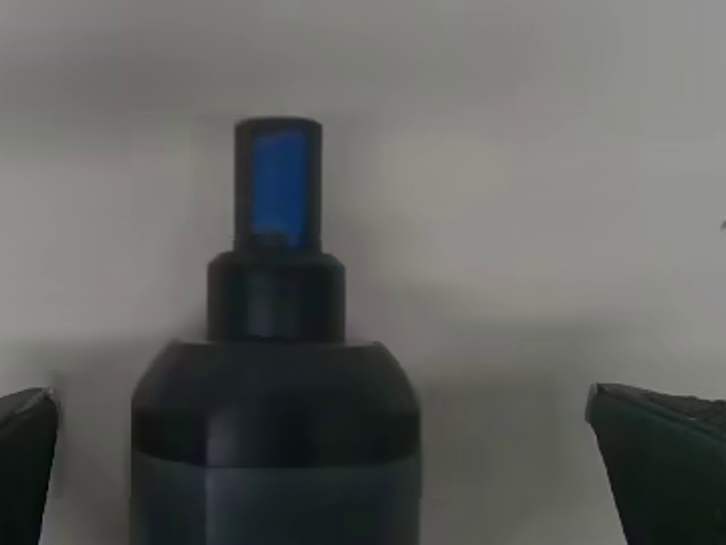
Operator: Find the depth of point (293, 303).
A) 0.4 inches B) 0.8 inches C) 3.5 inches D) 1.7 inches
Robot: C
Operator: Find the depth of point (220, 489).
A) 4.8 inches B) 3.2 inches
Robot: B
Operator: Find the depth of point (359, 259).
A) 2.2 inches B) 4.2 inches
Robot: B
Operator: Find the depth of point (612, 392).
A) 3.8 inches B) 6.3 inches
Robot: A
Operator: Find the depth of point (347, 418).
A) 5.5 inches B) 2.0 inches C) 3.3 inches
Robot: C
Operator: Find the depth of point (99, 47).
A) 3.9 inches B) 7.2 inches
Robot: A
